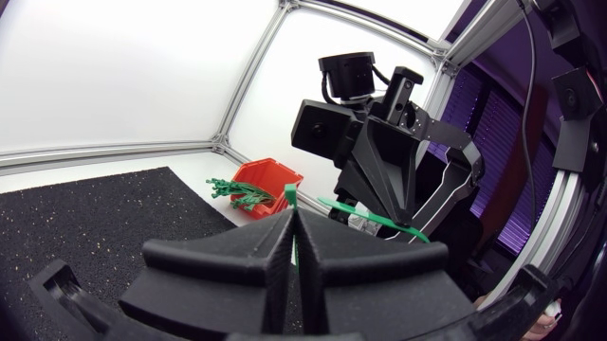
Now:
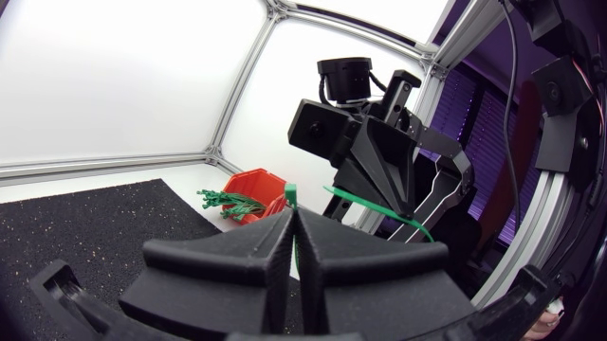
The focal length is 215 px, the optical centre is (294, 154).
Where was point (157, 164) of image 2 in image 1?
[163, 151]
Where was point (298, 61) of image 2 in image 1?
[308, 51]
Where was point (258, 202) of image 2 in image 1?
[267, 192]
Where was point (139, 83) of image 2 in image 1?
[148, 69]
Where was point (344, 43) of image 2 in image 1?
[357, 35]
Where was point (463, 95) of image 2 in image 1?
[468, 93]
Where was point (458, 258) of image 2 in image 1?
[459, 256]
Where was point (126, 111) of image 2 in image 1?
[133, 97]
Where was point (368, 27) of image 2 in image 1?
[381, 21]
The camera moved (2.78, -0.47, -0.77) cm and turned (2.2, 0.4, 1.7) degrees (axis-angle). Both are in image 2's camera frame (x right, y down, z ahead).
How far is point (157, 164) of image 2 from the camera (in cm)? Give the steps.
In image 1: (163, 151)
Lens distortion: too large to triangulate
Estimated depth ≈ 64.5 cm
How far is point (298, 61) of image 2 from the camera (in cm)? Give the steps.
In image 1: (308, 51)
Lens distortion: too large to triangulate
Estimated depth ≈ 82.6 cm
